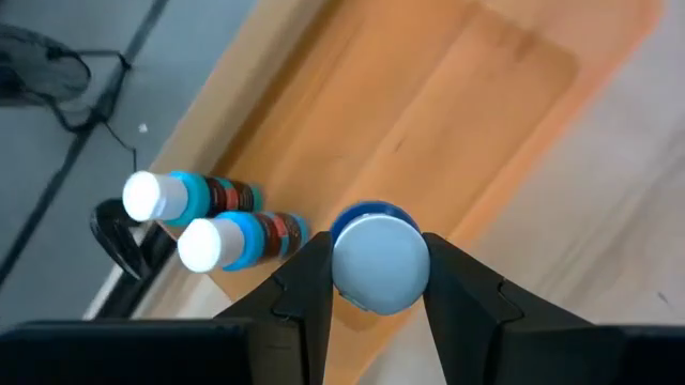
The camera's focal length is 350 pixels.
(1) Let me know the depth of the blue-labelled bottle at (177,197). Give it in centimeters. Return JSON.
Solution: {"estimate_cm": 19.2}
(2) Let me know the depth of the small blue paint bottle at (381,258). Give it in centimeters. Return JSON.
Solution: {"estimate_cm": 9.3}
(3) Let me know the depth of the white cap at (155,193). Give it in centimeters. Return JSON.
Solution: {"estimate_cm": 18.2}
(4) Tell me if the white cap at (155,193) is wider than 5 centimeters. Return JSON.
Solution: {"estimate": false}
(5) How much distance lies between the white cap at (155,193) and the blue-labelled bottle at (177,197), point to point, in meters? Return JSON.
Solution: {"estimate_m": 0.012}
